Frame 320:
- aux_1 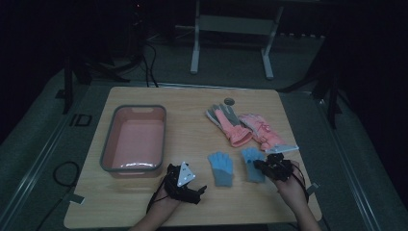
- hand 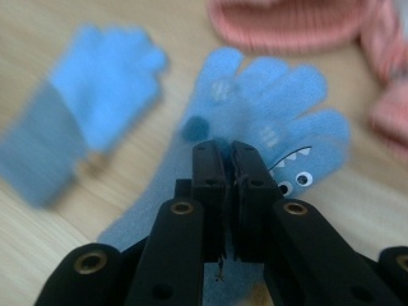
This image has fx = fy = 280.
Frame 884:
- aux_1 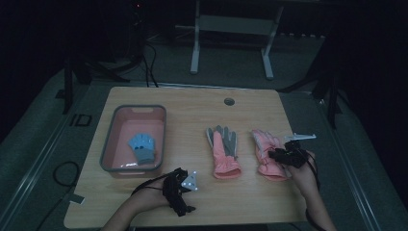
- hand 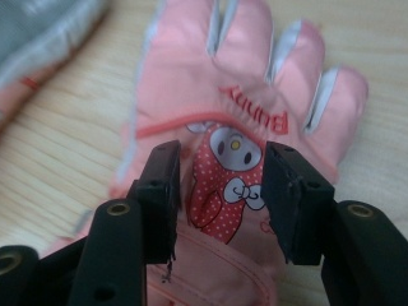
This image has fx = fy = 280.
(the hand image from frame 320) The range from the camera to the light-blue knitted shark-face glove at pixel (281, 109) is 16.9cm.
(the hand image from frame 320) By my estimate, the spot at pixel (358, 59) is 18.9cm from the camera.
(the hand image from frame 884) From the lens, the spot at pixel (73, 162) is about 15.6cm away.
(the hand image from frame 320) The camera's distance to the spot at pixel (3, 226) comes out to 15.7cm.
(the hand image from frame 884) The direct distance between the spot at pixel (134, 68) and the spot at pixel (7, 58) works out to 7.2cm.
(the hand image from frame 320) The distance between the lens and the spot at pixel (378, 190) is 15.6cm.
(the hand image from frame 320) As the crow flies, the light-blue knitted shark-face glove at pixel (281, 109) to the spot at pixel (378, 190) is 7.0cm.
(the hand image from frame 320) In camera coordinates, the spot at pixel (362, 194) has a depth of 15.5cm.
